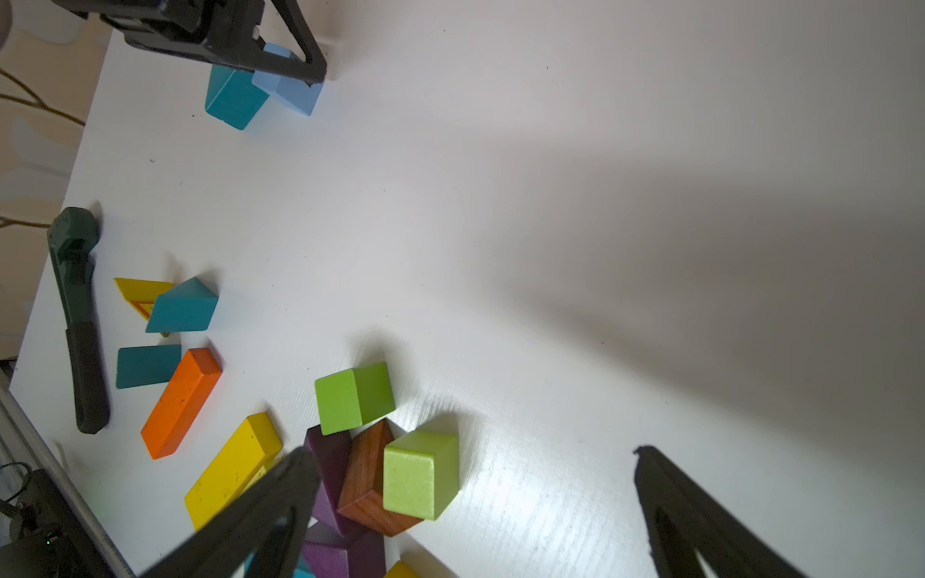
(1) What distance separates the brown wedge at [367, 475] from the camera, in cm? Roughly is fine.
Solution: 18 centimeters
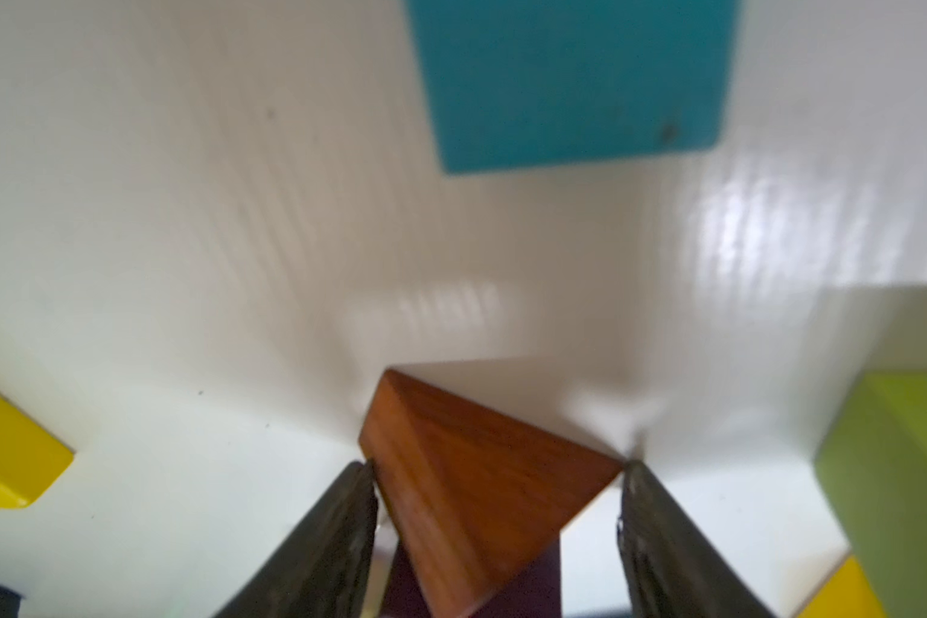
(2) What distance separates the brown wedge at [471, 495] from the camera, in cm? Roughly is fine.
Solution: 8 centimeters
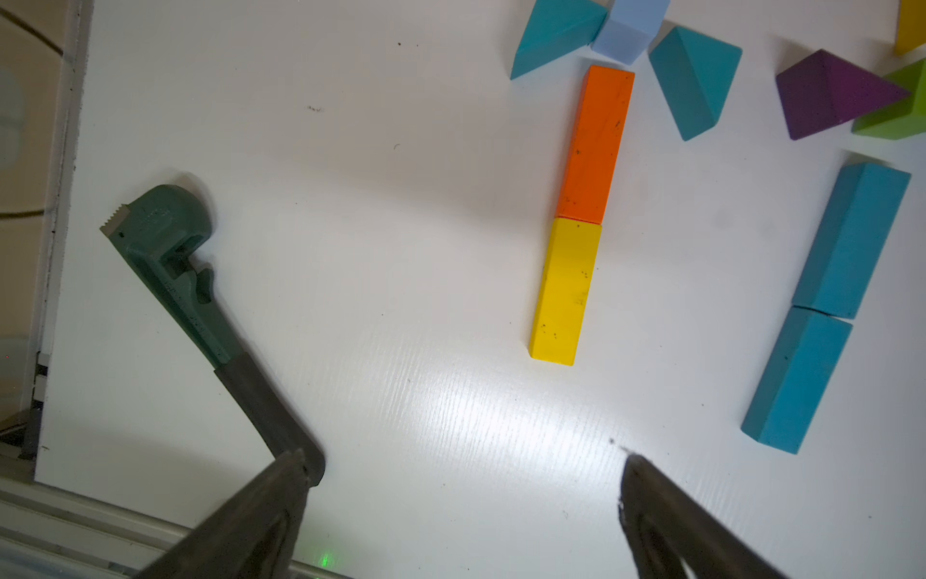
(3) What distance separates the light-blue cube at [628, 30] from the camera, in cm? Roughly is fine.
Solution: 19 centimeters
